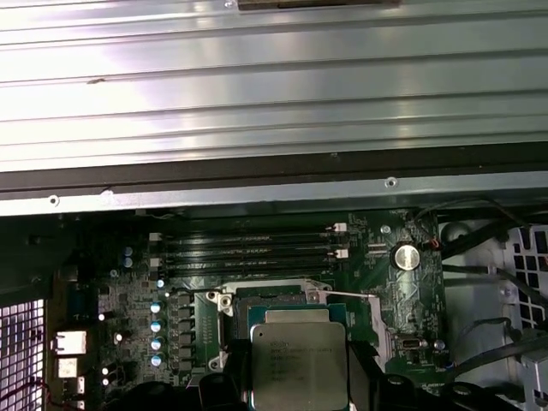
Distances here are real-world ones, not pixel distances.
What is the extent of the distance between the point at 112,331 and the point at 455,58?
388 millimetres

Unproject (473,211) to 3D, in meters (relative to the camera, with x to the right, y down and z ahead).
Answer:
(0.173, 0.001, 0.292)

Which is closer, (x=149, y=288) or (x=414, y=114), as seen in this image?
(x=149, y=288)

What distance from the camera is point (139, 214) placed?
0.265 meters

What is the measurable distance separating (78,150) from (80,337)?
0.170 m

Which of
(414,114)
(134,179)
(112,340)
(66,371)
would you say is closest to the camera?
(134,179)

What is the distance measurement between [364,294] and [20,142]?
34.6 cm

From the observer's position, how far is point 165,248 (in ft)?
0.906

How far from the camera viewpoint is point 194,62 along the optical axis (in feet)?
1.044

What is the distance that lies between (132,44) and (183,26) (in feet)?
0.172

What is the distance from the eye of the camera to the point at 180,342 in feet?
0.884

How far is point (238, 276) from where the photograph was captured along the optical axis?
0.279m

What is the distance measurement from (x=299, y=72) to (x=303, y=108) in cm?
3.5

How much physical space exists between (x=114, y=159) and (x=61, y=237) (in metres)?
0.108

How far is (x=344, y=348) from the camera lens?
0.143m

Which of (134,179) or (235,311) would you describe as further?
(235,311)

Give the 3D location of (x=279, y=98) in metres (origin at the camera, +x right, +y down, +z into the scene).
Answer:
(0.005, -0.103, 0.312)

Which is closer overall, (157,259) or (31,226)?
(31,226)

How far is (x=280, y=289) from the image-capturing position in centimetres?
27.7

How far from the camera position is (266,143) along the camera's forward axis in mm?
310

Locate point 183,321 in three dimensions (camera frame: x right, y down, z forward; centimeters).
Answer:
(-7.3, 9.0, 27.3)

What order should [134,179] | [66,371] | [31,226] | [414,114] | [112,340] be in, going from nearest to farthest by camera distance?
[134,179] < [31,226] < [66,371] < [112,340] < [414,114]

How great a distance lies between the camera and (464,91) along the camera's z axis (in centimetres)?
30.8
